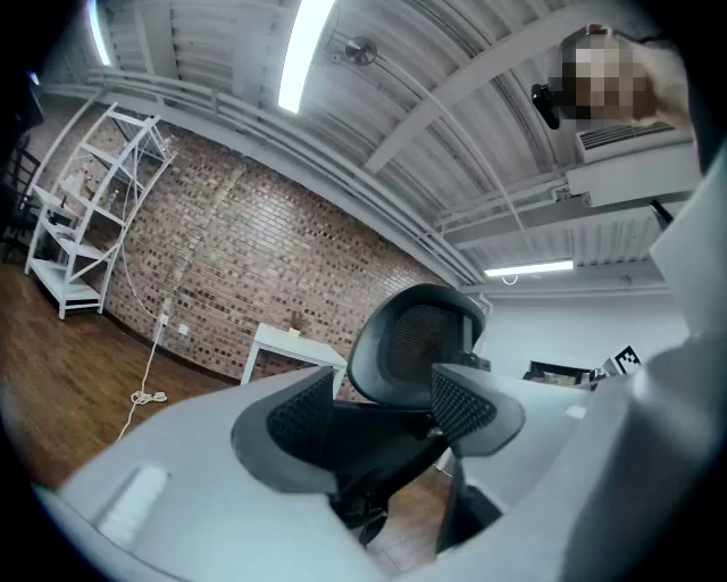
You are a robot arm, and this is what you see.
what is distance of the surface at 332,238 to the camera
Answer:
approximately 217.1 centimeters
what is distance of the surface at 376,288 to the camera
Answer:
approximately 240.8 centimeters
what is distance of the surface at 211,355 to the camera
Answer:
approximately 143.3 centimeters
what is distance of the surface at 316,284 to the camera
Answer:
approximately 204.3 centimeters
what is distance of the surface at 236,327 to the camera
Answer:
approximately 159.2 centimeters
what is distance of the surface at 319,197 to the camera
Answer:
approximately 211.0 centimeters
